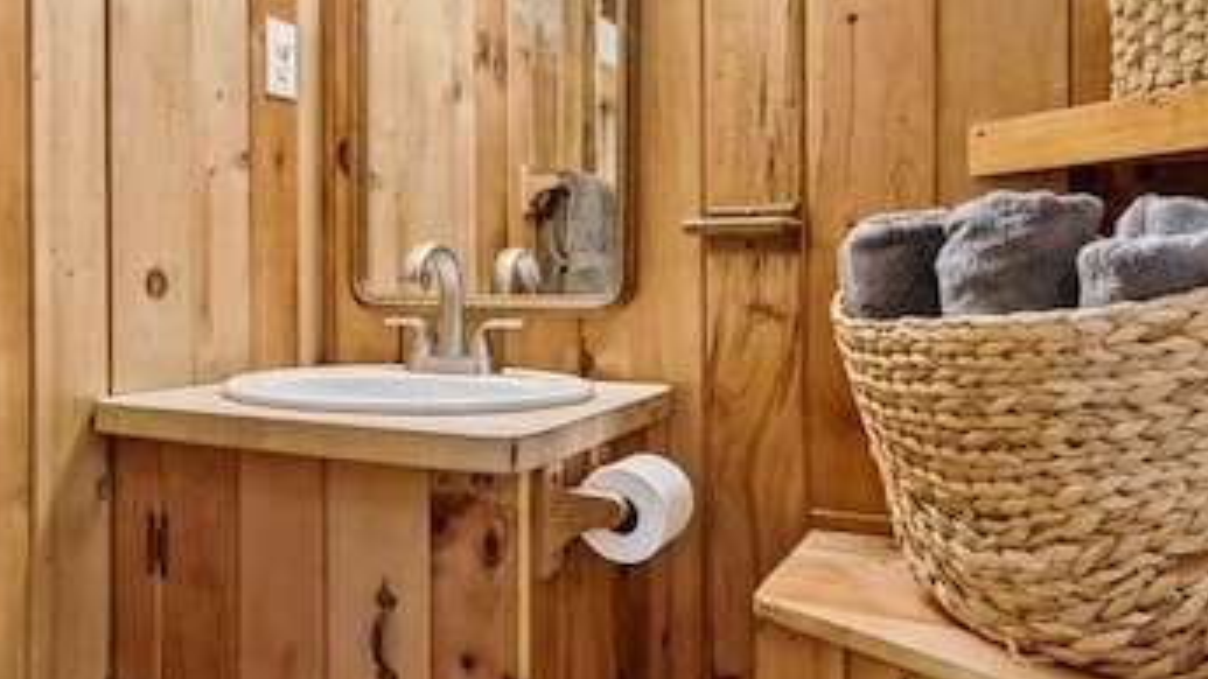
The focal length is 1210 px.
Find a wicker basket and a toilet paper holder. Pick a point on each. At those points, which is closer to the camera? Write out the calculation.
Wicker basket: pixel (1199, 463), depth ≈ 82.1 cm
Toilet paper holder: pixel (614, 512), depth ≈ 113.6 cm
Compare the depths: 82.1 < 113.6
Closer: wicker basket
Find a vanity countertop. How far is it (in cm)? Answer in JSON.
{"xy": [390, 432], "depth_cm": 108.6}
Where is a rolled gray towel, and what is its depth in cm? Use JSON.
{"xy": [1178, 260], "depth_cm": 83.4}
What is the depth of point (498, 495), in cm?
106.7
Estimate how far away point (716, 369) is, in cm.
141.1
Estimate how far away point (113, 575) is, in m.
1.312
